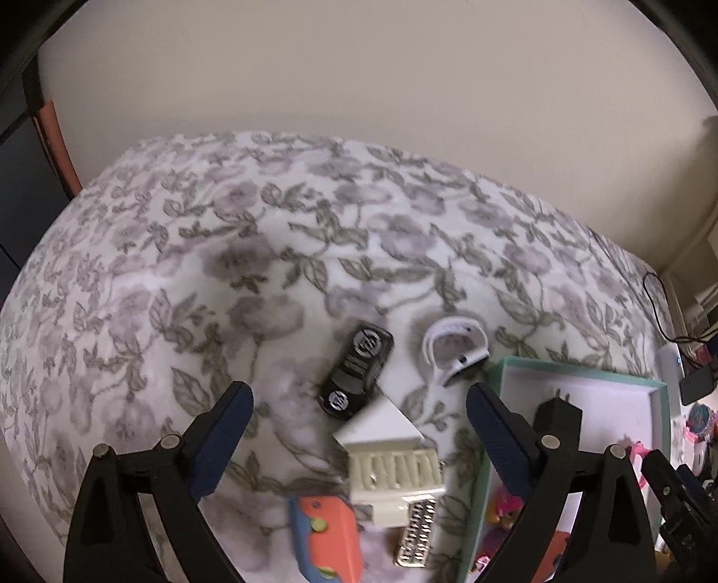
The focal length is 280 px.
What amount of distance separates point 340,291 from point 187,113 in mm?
563

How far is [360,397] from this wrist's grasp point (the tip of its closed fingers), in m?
0.052

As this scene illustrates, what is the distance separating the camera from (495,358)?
0.212 m

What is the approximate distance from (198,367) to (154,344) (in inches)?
2.21

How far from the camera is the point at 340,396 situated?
0.177 metres

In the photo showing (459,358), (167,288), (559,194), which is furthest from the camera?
(559,194)

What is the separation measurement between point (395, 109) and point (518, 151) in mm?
202

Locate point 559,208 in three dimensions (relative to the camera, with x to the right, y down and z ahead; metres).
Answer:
(0.353, -0.176, 0.364)

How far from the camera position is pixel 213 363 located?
195mm

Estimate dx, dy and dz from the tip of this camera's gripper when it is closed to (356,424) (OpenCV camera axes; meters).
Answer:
(-0.001, 0.036, 0.027)

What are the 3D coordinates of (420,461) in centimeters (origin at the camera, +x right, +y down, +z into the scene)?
(3.5, 8.5, 13.4)

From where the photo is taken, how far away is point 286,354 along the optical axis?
20.5 cm

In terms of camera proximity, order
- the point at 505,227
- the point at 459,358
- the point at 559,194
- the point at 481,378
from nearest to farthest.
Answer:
the point at 459,358 < the point at 481,378 < the point at 505,227 < the point at 559,194

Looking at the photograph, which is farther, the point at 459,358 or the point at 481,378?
the point at 481,378

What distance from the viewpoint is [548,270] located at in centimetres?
26.7

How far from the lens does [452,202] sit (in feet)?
1.028

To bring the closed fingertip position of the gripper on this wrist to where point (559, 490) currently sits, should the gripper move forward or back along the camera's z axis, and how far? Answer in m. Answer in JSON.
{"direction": "back", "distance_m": 0.087}

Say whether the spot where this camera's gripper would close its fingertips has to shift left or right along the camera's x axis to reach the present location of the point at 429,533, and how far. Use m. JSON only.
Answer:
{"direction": "right", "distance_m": 0.047}

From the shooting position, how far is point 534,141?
300mm

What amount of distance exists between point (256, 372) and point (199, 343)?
60 millimetres

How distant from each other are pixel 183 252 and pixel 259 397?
0.602 feet

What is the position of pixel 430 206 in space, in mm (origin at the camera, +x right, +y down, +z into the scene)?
(86, -121, 304)

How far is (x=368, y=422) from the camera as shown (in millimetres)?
158

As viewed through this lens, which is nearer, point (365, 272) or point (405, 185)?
point (365, 272)

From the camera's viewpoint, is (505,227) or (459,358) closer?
(459,358)

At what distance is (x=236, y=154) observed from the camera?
35.8 centimetres

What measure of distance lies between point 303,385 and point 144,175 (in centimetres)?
48.4
